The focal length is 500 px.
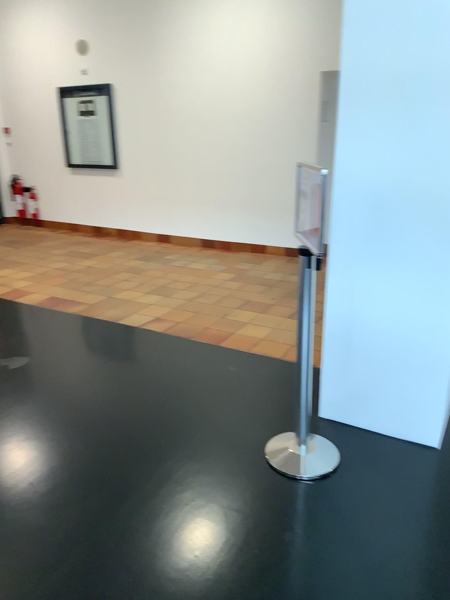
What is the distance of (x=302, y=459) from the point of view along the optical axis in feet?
7.54

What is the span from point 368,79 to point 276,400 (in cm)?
177

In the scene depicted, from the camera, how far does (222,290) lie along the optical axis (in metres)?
4.90

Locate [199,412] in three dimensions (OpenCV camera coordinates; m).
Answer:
(-0.14, 0.67, 2.81)

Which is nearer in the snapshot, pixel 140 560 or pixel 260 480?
pixel 140 560

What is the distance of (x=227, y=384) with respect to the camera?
311cm

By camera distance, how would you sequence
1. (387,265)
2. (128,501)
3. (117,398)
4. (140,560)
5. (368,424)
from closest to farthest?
1. (140,560)
2. (128,501)
3. (387,265)
4. (368,424)
5. (117,398)

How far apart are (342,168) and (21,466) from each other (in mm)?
2053

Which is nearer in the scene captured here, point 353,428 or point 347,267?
point 347,267

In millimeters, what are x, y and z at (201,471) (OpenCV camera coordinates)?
(-105, 828, 2320)

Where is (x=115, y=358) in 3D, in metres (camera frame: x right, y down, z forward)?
(-0.76, 0.45, 3.47)

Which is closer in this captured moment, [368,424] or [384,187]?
[384,187]

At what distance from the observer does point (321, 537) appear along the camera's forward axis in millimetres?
1931

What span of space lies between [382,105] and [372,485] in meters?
1.67

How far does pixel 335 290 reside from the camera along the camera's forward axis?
2.50 meters

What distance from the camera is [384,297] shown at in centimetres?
238

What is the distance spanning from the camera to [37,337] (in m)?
3.82

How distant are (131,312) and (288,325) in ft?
4.50

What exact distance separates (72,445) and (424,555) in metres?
1.66

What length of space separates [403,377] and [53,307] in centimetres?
314

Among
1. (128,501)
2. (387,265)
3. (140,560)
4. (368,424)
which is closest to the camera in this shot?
(140,560)

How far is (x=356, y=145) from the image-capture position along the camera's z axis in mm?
2252

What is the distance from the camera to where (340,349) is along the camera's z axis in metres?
2.58
